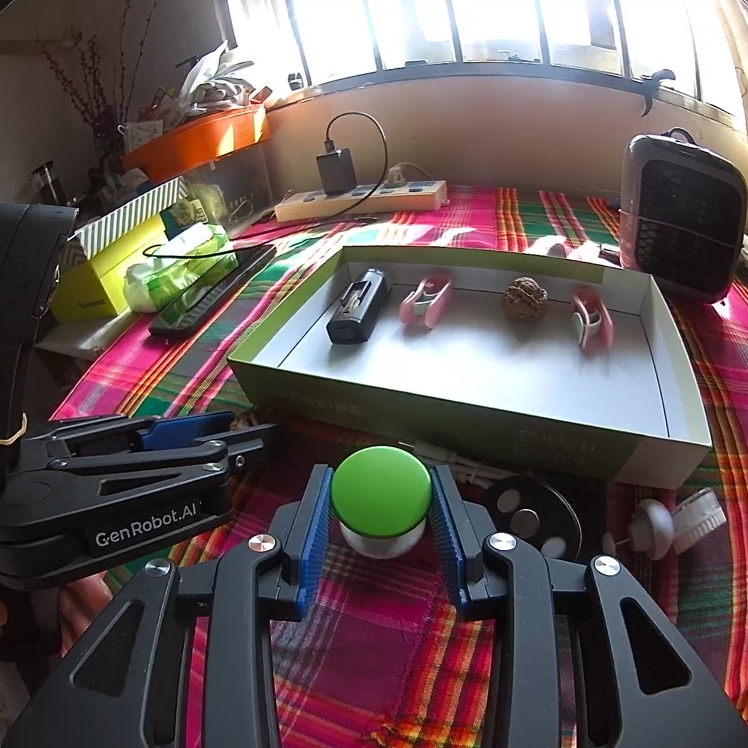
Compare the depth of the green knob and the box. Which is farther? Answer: the box
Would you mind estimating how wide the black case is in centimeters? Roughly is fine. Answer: 3 centimetres
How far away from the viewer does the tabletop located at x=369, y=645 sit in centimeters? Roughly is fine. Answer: 11 centimetres
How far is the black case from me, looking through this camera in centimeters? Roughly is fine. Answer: 22 centimetres
